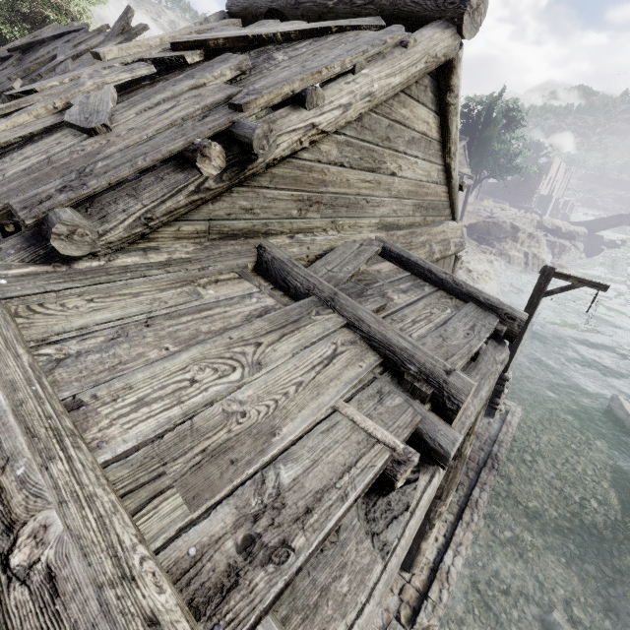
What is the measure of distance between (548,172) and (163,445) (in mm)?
75023

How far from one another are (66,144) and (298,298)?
85.3 inches

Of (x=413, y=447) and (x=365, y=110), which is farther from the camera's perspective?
(x=365, y=110)

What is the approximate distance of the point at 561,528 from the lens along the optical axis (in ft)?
27.4

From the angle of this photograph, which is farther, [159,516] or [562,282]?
[562,282]

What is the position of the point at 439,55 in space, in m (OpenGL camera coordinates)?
(1.41, 2.93, -3.56)

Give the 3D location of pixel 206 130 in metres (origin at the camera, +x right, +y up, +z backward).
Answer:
(-0.81, 1.37, -2.33)

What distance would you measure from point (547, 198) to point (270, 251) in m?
72.9

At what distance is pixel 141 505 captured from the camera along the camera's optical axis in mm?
1246

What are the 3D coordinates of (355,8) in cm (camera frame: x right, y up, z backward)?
(55, 415, -426)

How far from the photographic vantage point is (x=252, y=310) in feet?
8.31

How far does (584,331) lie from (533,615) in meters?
18.8

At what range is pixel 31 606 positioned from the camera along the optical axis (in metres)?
0.86

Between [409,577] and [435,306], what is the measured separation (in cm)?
552

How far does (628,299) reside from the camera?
26.8m

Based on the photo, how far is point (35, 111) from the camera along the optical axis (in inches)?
119

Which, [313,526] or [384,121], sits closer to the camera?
[313,526]

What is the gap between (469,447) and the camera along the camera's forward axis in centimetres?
469

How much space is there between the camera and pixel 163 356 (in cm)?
188

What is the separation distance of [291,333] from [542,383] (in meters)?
15.9

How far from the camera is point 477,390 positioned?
10.1 ft

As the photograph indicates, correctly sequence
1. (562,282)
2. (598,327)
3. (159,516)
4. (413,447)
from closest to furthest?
(159,516), (413,447), (598,327), (562,282)

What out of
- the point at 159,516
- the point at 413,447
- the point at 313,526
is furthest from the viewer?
the point at 413,447
